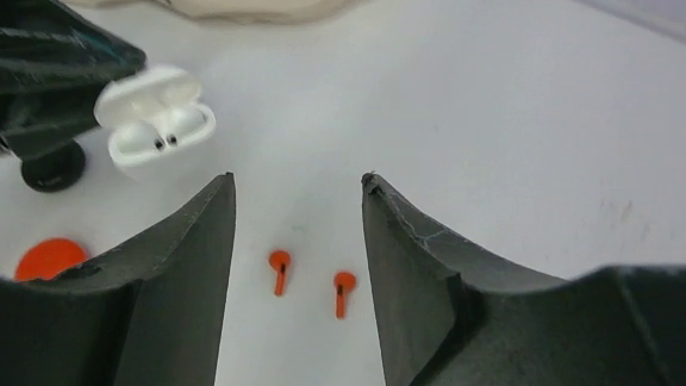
gap fingertips the red disc at (55, 254): 262 mm
